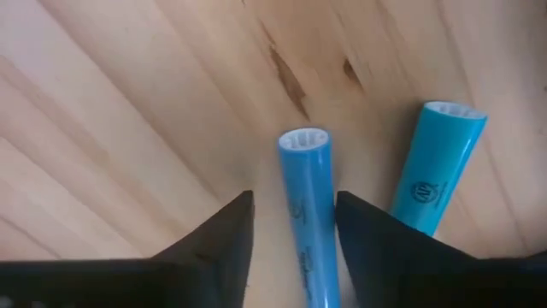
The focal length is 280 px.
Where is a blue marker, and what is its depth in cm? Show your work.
Pixel: (304, 144)
Edge pixels: (291, 219), (333, 217)
Apparent span = √((333 - 291)² + (219 - 217)²) = 42 px
Actual span ≈ 1.5 cm
Depth = focal length · actual span / apparent span = 280 · 1.5 / 42 = 10.0 cm
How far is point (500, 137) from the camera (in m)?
0.101
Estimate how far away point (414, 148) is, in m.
0.095
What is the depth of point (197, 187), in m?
0.113
